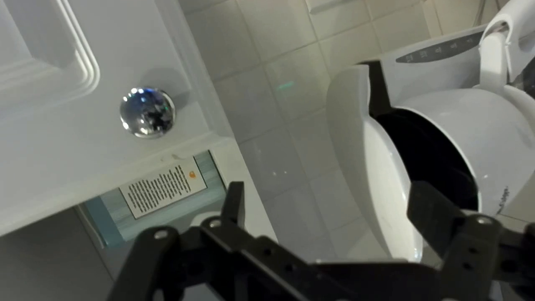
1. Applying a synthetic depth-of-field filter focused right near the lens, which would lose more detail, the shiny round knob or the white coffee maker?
the white coffee maker
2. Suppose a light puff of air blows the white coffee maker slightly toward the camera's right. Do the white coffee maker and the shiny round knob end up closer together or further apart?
further apart
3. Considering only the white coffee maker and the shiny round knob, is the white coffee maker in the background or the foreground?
the background
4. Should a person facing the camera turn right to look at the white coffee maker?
no
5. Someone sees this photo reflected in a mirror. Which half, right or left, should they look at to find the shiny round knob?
right
